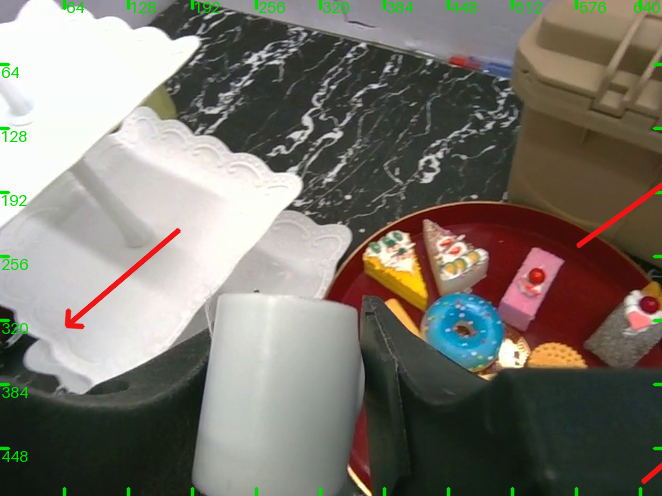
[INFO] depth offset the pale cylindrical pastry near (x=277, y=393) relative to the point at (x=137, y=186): -28.4 cm
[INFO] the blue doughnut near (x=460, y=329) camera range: 37.8 cm
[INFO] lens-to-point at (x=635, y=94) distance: 27.4 cm
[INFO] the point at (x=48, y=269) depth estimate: 33.6 cm
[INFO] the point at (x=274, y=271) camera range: 45.9 cm
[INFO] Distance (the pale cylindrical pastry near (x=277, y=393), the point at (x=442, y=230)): 35.9 cm
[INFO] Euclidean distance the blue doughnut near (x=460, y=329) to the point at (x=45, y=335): 31.1 cm
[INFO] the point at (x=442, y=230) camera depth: 42.3 cm
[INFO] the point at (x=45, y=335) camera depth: 29.6 cm
